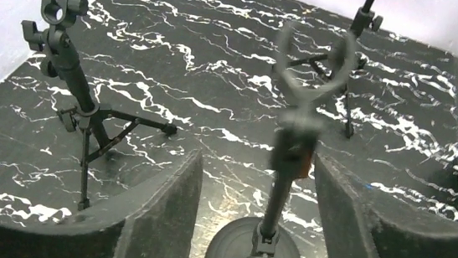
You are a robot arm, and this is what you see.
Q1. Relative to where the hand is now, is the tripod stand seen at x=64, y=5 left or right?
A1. The tripod stand seen at x=64, y=5? left.

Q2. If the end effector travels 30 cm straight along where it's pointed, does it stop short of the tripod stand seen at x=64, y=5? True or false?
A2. false

